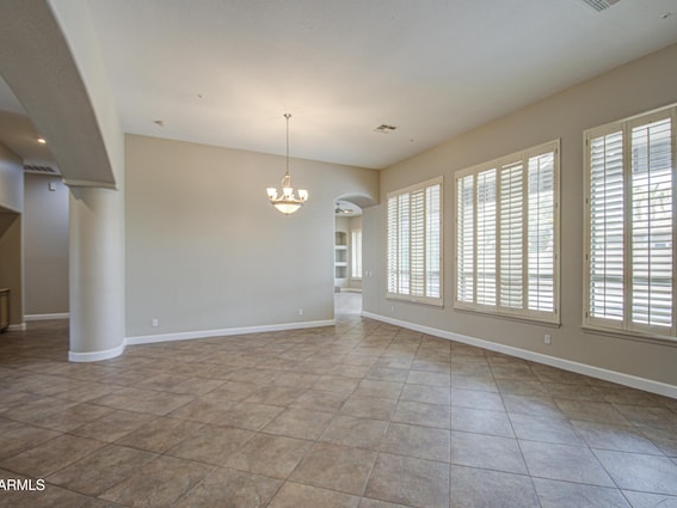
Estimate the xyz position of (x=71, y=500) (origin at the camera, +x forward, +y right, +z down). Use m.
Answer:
(2.07, -1.61, 1.48)

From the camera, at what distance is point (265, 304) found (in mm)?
6831

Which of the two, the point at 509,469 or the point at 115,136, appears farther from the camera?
the point at 115,136

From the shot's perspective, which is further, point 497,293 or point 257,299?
point 257,299

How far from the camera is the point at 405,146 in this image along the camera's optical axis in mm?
6488

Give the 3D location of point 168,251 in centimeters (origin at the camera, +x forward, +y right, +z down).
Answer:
(607, -301, -4)

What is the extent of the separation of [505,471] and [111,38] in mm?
5038

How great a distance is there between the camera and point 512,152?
5.04 metres

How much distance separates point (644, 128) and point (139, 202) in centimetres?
708

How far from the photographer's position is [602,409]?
321 cm

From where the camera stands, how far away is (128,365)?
472cm

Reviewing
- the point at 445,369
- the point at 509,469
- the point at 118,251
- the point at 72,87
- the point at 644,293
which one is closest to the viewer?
the point at 509,469

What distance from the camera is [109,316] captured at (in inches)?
200

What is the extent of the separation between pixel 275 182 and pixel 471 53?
4.40 m

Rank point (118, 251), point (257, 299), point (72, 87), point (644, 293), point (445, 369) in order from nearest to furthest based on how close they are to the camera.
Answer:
point (72, 87)
point (644, 293)
point (445, 369)
point (118, 251)
point (257, 299)

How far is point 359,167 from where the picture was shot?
7.91m

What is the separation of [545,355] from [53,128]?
640cm

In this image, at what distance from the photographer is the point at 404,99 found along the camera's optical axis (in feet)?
15.1

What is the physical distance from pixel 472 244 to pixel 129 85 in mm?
5399

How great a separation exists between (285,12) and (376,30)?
0.86 metres

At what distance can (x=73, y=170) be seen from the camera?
4470 mm

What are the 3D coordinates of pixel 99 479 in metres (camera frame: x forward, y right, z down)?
(2.27, -1.58, 1.49)

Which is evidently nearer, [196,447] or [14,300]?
[196,447]
